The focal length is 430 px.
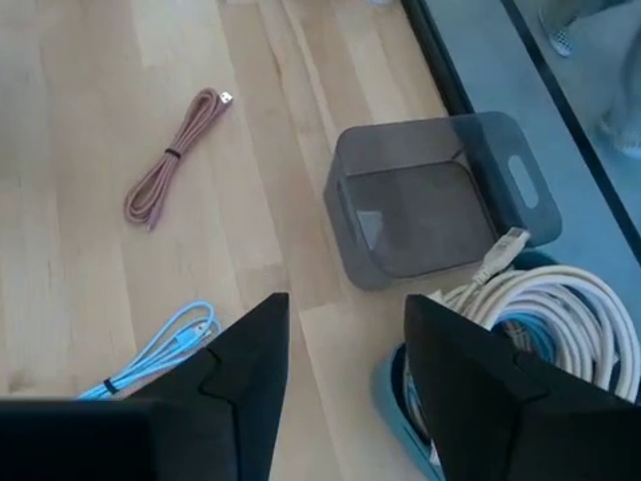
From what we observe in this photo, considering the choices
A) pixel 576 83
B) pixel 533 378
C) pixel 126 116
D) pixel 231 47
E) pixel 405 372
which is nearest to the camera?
pixel 533 378

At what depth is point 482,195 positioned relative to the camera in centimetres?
48.4

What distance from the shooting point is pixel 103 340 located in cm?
35.1

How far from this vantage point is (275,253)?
411mm

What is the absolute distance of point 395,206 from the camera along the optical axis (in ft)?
1.496

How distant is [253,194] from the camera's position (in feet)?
1.399

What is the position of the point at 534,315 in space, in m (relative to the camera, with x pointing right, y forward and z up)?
(0.168, 0.342, -0.059)

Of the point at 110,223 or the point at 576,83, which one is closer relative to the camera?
the point at 110,223

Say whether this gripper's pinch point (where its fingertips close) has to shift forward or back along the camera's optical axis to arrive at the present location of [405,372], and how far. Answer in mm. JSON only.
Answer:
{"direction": "forward", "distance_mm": 227}

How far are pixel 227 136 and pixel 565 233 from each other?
1461 mm

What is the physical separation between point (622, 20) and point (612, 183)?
0.998 meters

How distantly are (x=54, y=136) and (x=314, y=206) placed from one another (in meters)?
0.256

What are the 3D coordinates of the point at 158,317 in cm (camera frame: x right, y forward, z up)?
(-13.9, 36.7, -6.6)

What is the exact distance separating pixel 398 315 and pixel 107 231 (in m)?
0.280

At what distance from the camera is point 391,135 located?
41.0 cm

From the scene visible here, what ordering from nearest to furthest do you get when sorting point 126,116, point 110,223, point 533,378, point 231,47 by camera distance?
point 533,378, point 110,223, point 126,116, point 231,47

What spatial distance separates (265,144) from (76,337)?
24.9cm

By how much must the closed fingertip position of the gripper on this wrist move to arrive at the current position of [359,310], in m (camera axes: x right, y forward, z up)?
(0.029, 0.302, -0.049)

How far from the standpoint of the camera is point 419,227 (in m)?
0.454

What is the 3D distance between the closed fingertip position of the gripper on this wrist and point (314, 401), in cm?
29.1

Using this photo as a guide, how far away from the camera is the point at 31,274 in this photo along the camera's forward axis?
35.4cm

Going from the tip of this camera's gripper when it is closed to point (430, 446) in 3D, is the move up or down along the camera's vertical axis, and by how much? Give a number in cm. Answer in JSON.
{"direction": "down", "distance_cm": 12.9}

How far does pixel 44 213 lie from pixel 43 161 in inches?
2.06

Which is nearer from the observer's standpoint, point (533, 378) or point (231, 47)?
point (533, 378)

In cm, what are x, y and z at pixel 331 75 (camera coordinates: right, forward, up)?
(1.3, 49.9, 19.1)

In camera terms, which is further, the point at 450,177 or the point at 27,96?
the point at 450,177

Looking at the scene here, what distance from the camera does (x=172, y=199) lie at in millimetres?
405
